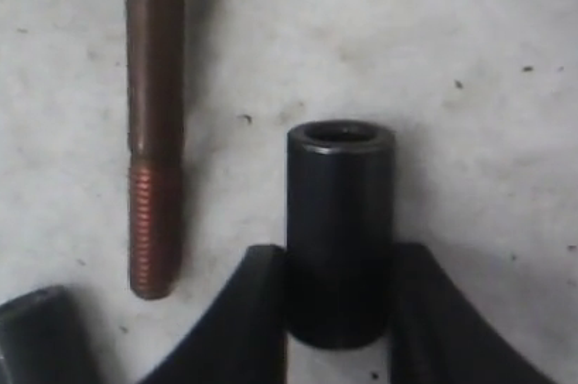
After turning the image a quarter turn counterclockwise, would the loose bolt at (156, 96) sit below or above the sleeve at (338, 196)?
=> below
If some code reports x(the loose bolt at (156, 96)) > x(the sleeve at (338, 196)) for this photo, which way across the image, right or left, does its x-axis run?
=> left
